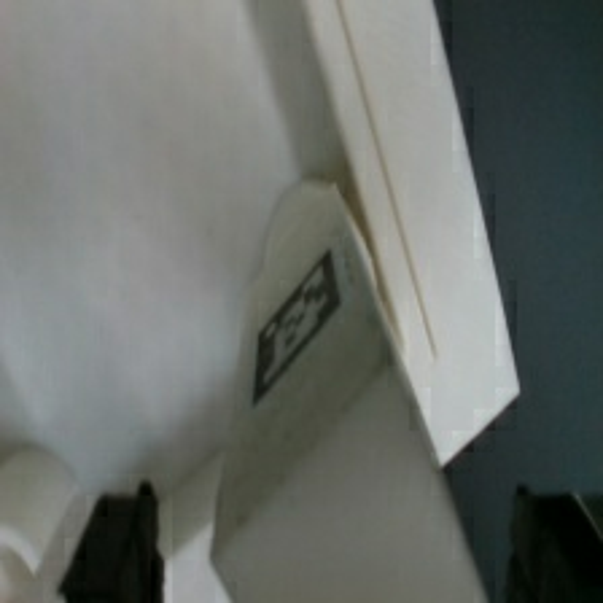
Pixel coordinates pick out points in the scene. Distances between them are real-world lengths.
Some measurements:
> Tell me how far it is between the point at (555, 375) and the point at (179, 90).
14.8 cm
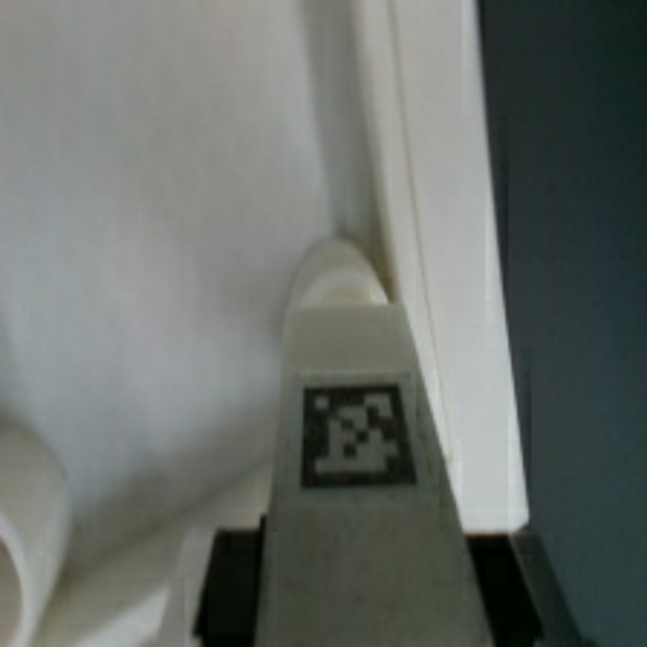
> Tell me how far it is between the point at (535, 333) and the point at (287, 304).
8.7 cm
